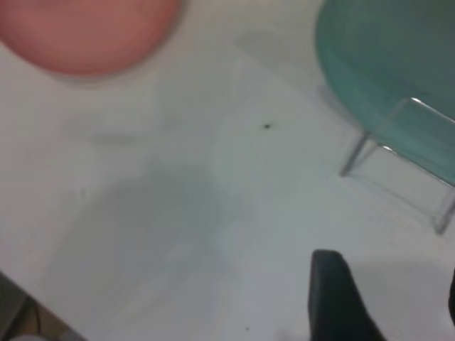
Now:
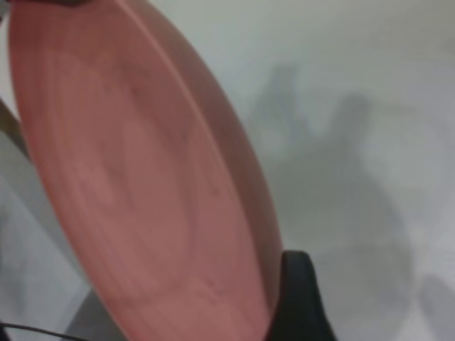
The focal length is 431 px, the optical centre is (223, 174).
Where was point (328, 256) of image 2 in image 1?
[157, 224]
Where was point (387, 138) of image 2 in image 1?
[199, 121]
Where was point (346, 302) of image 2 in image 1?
[175, 261]
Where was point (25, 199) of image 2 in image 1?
out of view
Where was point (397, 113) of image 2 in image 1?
[206, 101]
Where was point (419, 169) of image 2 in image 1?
[225, 145]
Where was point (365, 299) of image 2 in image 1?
[190, 255]
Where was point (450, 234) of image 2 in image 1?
[249, 193]
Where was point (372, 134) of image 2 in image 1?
[188, 119]
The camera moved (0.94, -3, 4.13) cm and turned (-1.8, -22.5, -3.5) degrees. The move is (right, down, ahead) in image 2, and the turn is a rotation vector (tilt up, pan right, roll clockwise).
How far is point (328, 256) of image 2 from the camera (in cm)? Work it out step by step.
Match in image 1: (157, 224)
Lens distortion: small
Corrected for the turn = (157, 224) rotated by (1.8, 22.5, 3.5) degrees = (326, 212)
Disparity in y = 212 - 256 = -44 px
Pixels from centre = 212 - 174 = 38 px
Depth = (focal length × move down - pixels from centre × move ahead) / disparity = (431 × (-3) - 38 × 4.13) / (-44) = (-1293 - 156.94) / (-44) = -1449.94 / (-44) = 33.0 cm
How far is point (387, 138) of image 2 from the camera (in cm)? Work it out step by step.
Match in image 1: (199, 121)
Lens distortion: small
Corrected for the turn = (199, 121) rotated by (1.8, 22.5, 3.5) degrees = (378, 107)
Disparity in y = 107 - 138 = -31 px
Pixels from centre = 107 - 174 = -67 px
Depth = (focal length × move down - pixels from centre × move ahead) / disparity = (431 × (-3) - (-67) × 4.13) / (-31) = (-1293 - (-276.71)) / (-31) = -1016.29 / (-31) = 32.8 cm
